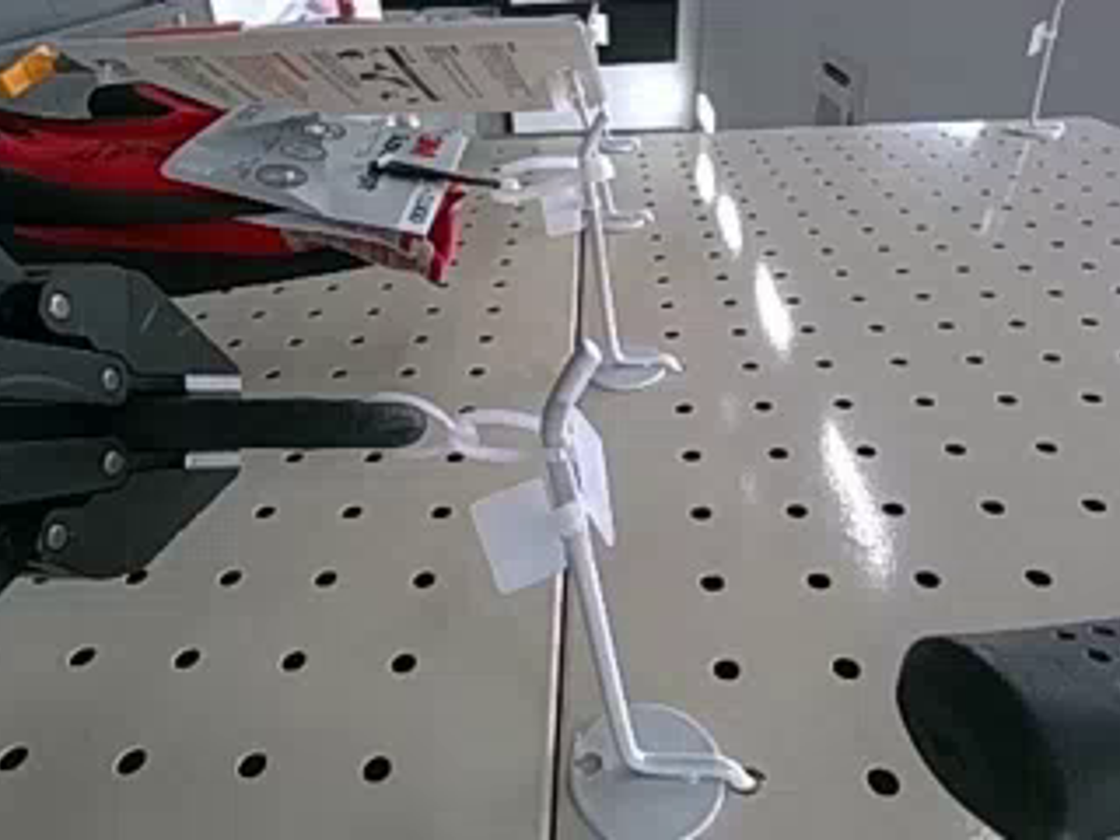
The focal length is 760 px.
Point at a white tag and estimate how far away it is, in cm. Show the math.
Location: (519, 526)
Endpoints: (483, 550), (562, 521)
Span in pixels = √((562 - 483)² + (550 - 521)²) = 84 px
Actual span ≈ 1.4 cm
Depth = focal length × actual span / span in pixels = 760 × 1.4 / 84 = 12.7 cm
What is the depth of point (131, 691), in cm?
19.1
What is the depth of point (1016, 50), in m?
2.720
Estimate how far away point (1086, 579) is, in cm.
20.1
